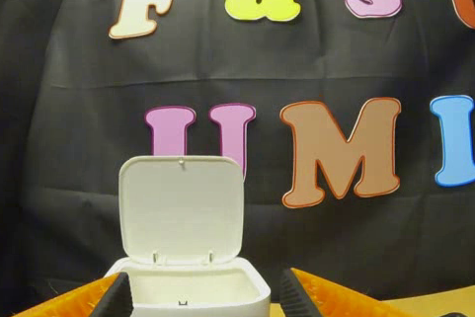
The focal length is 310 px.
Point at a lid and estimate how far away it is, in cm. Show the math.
Location: (180, 191)
Edges: (119, 209), (243, 209)
Span in pixels = 243 - 119 = 124 px
Real span ≈ 19.0 cm
Distance from the camera = focal length * real span / span in pixels = 310 * 19.0 / 124 = 47.5 cm
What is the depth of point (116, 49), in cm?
94.8
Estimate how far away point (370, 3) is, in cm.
79.5
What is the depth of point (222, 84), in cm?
85.6
